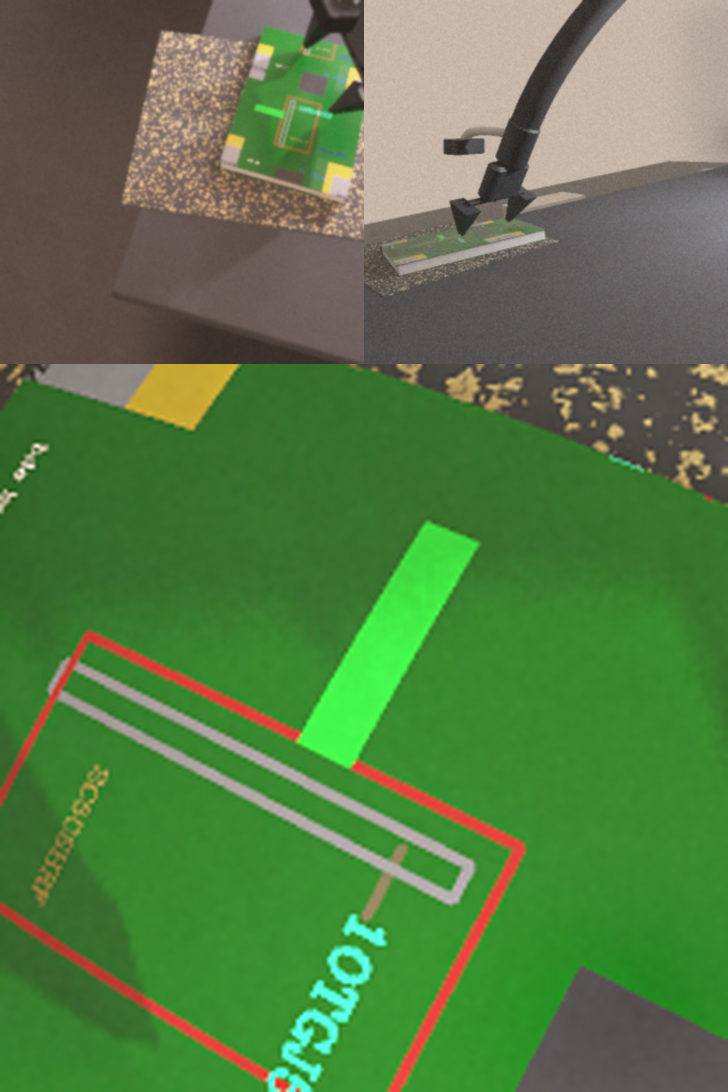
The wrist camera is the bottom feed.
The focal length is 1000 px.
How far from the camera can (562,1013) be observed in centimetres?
11.4

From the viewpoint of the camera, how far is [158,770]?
0.14 meters

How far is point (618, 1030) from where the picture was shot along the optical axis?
0.11 metres

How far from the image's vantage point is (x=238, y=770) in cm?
13.4

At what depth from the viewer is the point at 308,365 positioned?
15.1cm

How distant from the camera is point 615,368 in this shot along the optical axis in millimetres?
156
